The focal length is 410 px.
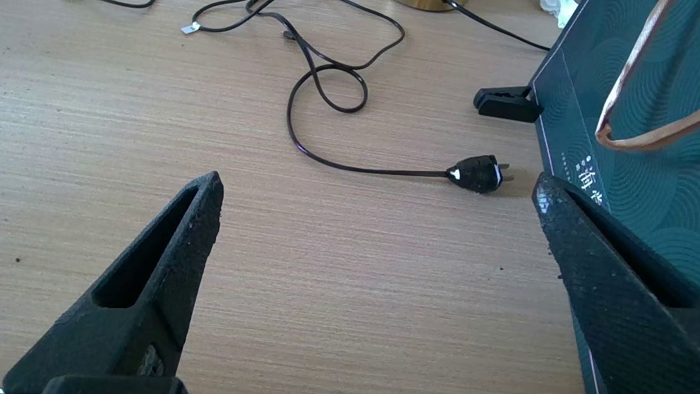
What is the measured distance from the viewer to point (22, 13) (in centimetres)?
41.8

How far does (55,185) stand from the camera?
0.321m

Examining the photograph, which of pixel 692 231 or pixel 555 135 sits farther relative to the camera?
pixel 555 135

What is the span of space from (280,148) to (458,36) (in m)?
0.274

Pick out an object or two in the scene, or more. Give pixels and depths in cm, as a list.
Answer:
- power plug (477, 173): 36.7 cm
- dark patterned bag (667, 95): 25.9 cm

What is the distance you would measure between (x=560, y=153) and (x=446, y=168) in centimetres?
10.9

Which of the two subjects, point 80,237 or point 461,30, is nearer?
point 80,237

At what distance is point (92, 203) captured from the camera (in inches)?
12.46

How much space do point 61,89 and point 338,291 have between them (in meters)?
0.319

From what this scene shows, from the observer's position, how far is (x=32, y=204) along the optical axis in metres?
0.310

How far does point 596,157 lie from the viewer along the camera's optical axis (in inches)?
13.14

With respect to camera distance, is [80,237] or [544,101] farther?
[544,101]

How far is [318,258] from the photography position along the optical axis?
12.45 inches

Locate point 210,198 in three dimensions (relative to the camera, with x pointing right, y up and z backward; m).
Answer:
(-0.036, 0.000, -0.106)

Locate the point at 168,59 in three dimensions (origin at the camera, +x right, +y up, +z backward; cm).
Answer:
(-18.5, 14.0, -41.0)

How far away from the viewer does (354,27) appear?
1.560ft

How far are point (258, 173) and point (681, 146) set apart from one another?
30.2cm

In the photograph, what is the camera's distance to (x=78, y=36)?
0.411 m
